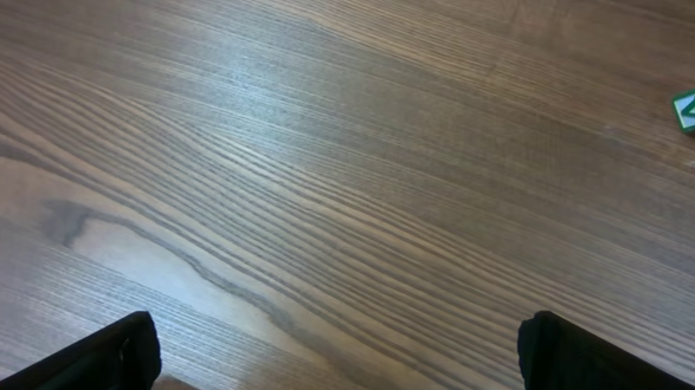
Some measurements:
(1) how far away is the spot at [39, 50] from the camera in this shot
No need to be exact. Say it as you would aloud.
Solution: Thirty-seven centimetres.
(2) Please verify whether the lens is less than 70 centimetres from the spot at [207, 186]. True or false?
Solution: True.
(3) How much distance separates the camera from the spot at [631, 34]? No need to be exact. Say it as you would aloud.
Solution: Thirty-two centimetres.
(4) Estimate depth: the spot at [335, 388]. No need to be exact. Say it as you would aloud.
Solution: Thirty-two centimetres.
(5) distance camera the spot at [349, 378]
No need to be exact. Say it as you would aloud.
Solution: Thirty-two centimetres.
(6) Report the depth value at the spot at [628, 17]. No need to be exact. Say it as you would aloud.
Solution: Thirty-two centimetres.
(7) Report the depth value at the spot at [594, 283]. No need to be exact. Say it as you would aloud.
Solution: Thirty-one centimetres.
